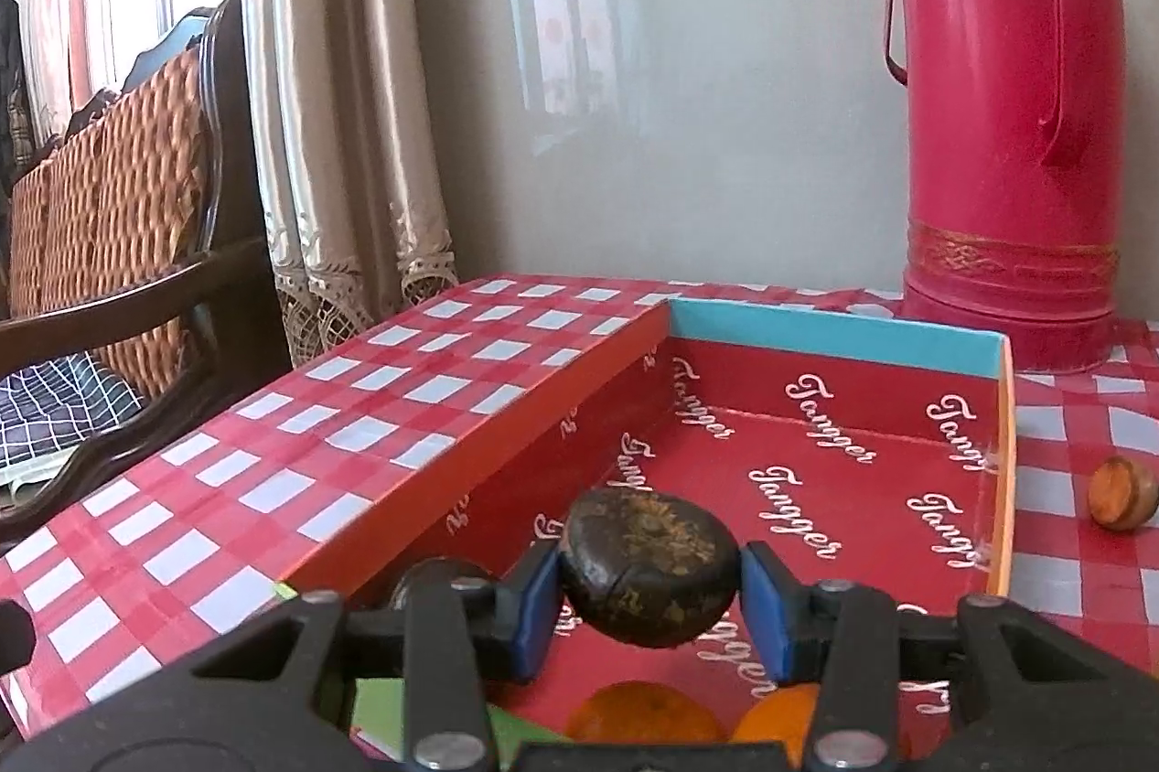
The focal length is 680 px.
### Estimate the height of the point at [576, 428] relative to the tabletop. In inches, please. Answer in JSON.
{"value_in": 1.2}

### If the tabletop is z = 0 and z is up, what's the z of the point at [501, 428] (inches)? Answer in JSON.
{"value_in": 2.0}

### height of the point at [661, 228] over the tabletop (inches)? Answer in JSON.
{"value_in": 1.3}

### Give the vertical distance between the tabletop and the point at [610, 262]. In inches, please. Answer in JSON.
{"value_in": 0.0}

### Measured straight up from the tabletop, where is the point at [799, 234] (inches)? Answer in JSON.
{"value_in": 1.3}

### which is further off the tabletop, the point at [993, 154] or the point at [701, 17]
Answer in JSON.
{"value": "point at [701, 17]"}

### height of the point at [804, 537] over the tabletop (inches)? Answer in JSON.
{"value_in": 0.0}

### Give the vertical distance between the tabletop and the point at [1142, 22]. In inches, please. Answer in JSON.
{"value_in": 8.8}

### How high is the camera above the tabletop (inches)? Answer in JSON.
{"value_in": 6.2}

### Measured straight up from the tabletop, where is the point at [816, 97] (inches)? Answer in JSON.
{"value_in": 5.8}

